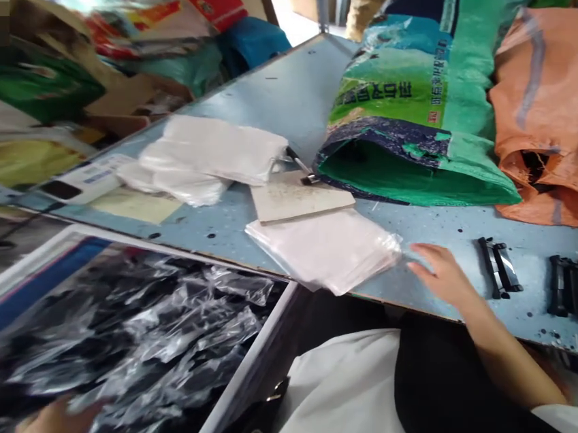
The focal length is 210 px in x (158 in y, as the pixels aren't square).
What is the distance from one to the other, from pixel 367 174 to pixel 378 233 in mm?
218

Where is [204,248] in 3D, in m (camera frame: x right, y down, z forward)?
(-0.142, 0.081, 0.529)

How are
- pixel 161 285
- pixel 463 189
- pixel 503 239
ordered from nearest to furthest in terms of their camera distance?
pixel 503 239 < pixel 463 189 < pixel 161 285

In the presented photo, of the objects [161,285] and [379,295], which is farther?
[161,285]

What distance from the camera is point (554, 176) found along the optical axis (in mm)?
339

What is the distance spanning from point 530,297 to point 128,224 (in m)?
0.816

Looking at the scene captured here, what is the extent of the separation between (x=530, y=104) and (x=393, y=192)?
0.462m

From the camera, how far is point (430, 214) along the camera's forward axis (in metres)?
0.432

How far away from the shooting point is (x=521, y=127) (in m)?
0.350

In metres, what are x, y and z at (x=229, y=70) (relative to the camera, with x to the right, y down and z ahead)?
(-0.314, -1.160, 1.597)

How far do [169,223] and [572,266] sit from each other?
2.807 ft

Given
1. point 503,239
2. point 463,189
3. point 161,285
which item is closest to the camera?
point 503,239

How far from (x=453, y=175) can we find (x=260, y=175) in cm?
47.5

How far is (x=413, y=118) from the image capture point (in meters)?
0.479

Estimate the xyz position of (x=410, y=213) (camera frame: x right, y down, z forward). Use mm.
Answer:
(260, -9, 444)

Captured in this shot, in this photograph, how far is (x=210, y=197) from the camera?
1.857 ft

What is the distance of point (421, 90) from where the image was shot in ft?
1.470

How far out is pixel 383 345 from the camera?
36.4 centimetres

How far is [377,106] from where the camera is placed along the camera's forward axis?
54.0 centimetres

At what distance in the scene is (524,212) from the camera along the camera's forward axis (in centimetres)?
36.1

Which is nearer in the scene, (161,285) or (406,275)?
(406,275)

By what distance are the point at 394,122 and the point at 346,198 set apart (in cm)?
22.6
